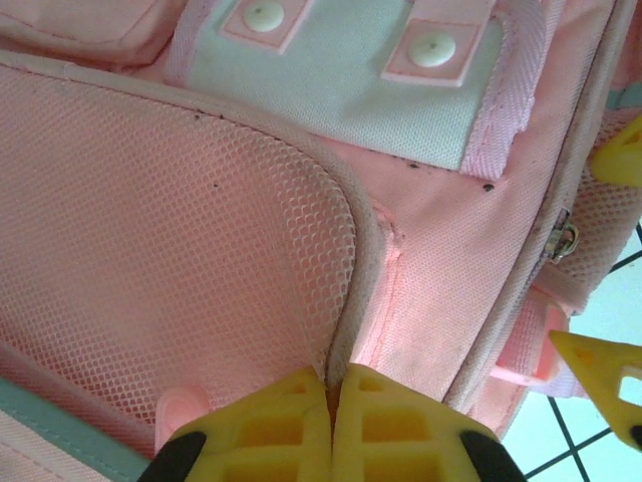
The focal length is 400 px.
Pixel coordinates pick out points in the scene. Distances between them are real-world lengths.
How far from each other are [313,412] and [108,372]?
59mm

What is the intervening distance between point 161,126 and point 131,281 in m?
0.04

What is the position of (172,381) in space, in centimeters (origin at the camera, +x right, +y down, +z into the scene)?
(-3.6, 3.3, 9.5)

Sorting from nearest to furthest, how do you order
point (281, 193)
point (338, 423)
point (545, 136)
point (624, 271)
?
1. point (338, 423)
2. point (281, 193)
3. point (545, 136)
4. point (624, 271)

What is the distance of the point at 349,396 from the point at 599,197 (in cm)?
13.2

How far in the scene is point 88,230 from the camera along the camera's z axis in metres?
0.10

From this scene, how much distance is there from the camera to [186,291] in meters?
0.10

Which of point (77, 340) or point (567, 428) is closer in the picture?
point (77, 340)

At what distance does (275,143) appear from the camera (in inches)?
3.64

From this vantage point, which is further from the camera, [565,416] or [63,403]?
[565,416]

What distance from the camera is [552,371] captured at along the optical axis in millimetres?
137

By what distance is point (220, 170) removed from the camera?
95 mm

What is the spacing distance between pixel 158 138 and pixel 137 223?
0.02 meters

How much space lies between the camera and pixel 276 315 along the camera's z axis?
0.300 ft

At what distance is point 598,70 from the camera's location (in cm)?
12.4

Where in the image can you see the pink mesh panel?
(150, 221)

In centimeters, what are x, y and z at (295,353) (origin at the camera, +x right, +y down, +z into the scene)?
(-0.5, 2.5, 8.9)

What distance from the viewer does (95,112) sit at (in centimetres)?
10.1
